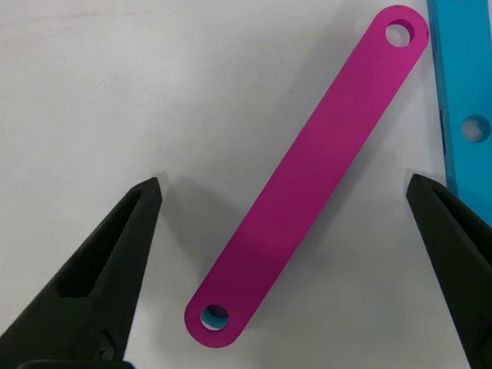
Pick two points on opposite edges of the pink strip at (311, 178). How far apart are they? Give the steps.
Actual size ≈ 1.9 cm
Opposite edges: (282, 160), (332, 192)
Apparent size = sqrt((332 - 282)^2 + (192 - 160)^2) = 59 px
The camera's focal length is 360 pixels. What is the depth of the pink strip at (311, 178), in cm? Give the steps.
Distance = focal length * actual size / apparent size = 360 * 1.9 / 59 = 11.6 cm
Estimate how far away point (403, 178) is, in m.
0.13
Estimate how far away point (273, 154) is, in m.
0.13
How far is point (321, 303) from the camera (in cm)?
12.9
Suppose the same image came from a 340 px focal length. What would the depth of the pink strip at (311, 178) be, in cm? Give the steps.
Distance = focal length * actual size / apparent size = 340 * 1.9 / 59 = 10.9 cm
